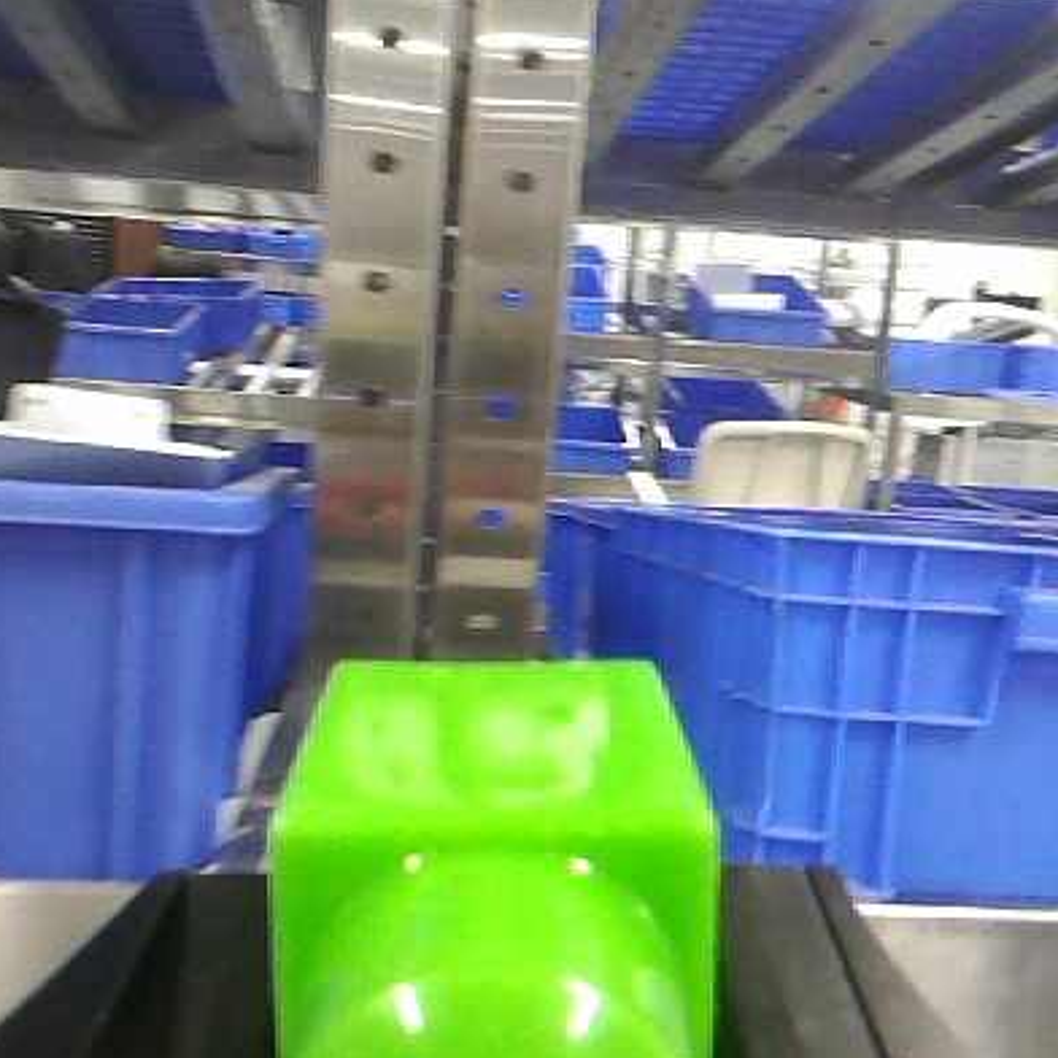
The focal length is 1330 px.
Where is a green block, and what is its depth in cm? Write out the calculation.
Location: (497, 832)
Opposite edges: (276, 974), (713, 974)
Size in the image = 713 - 276 = 437 px
Real size ≈ 2.9 cm
Distance from the camera = focal length * real size / size in the image = 1330 * 2.9 / 437 = 8.8 cm
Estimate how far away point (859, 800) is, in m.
0.565
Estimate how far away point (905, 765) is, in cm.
56.5
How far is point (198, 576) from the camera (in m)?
0.488
